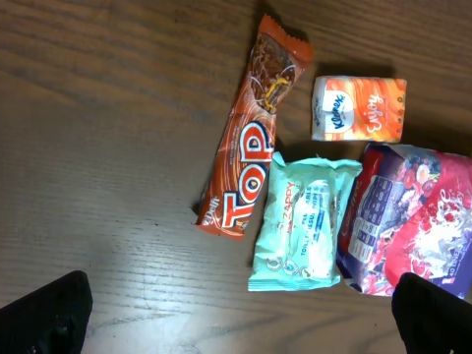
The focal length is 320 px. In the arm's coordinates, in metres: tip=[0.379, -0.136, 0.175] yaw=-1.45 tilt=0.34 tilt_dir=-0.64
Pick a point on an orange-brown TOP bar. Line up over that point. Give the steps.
Orange-brown TOP bar: at (246, 148)
Going straight down, the gripper lands at: (187, 172)
Error right in the image: about 0.045 m
Error up in the image: about 0.022 m
Image right, in the arm's axes = (cos(yaw), sin(yaw)) = (cos(-1.45), sin(-1.45)) = (0.121, -0.993)
Image up, in the arm's axes = (-sin(yaw), cos(yaw)) = (0.993, 0.121)
Move = error right * image right + error up * image up = 0.045 * (0.121, -0.993) + 0.022 * (0.993, 0.121) = (0.027, -0.042) m
Goal = tip + move = (0.379, -0.136) + (0.027, -0.042) = (0.406, -0.178) m
Distance to move = sqrt(0.027^2 + (-0.042)^2) = 0.050 m
Already lined up (within 0.02 m)? 0.050 >= 0.02, so no
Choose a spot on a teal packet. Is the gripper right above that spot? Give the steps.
Teal packet: at (305, 223)
Going straight down, the gripper lands at: (187, 172)
Error right in the image: about 0.092 m
Error up in the image: about -0.038 m
Image right, in the arm's axes = (cos(yaw), sin(yaw)) = (cos(-1.45), sin(-1.45)) = (0.121, -0.993)
Image up, in the arm's axes = (-sin(yaw), cos(yaw)) = (0.993, 0.121)
Move = error right * image right + error up * image up = 0.092 * (0.121, -0.993) + (-0.038) * (0.993, 0.121) = (-0.027, -0.096) m
Goal = tip + move = (0.379, -0.136) + (-0.027, -0.096) = (0.352, -0.232) m
Distance to move = sqrt((-0.027)^2 + (-0.096)^2) = 0.100 m
Lined up (within 0.02 m)? 0.100 >= 0.02, so no
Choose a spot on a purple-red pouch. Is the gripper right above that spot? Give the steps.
Purple-red pouch: at (425, 220)
Going straight down, the gripper lands at: (187, 172)
Error right in the image: about 0.182 m
Error up in the image: about -0.032 m
Image right, in the arm's axes = (cos(yaw), sin(yaw)) = (cos(-1.45), sin(-1.45)) = (0.121, -0.993)
Image up, in the arm's axes = (-sin(yaw), cos(yaw)) = (0.993, 0.121)
Move = error right * image right + error up * image up = 0.182 * (0.121, -0.993) + (-0.032) * (0.993, 0.121) = (-0.010, -0.185) m
Goal = tip + move = (0.379, -0.136) + (-0.010, -0.185) = (0.369, -0.321) m
Distance to move = sqrt((-0.010)^2 + (-0.185)^2) = 0.185 m
Lined up (within 0.02 m)? 0.185 >= 0.02, so no
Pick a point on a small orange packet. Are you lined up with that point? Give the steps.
Small orange packet: at (359, 108)
Going straight down, the gripper lands at: (187, 172)
Error right in the image: about 0.133 m
Error up in the image: about 0.054 m
Image right, in the arm's axes = (cos(yaw), sin(yaw)) = (cos(-1.45), sin(-1.45)) = (0.121, -0.993)
Image up, in the arm's axes = (-sin(yaw), cos(yaw)) = (0.993, 0.121)
Move = error right * image right + error up * image up = 0.133 * (0.121, -0.993) + 0.054 * (0.993, 0.121) = (0.070, -0.126) m
Goal = tip + move = (0.379, -0.136) + (0.070, -0.126) = (0.449, -0.262) m
Distance to move = sqrt(0.070^2 + (-0.126)^2) = 0.144 m
Lined up (within 0.02 m)? 0.144 >= 0.02, so no
